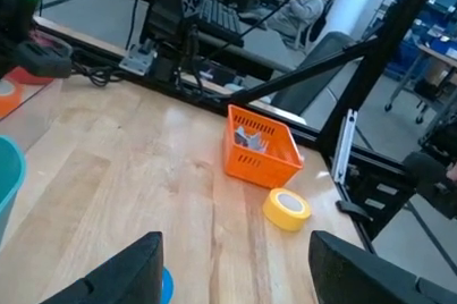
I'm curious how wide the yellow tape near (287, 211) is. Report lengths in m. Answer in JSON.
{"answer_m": 0.057}
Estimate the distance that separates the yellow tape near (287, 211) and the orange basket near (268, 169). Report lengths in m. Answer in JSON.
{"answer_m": 0.079}
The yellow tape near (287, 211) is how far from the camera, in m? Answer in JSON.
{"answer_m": 0.473}
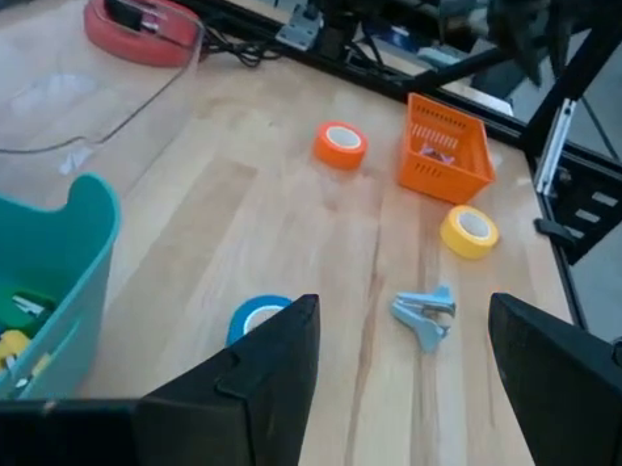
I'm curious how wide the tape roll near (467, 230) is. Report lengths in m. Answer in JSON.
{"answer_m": 0.059}
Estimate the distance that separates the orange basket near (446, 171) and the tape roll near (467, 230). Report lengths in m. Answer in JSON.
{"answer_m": 0.075}
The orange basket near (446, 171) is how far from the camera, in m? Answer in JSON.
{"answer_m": 0.488}
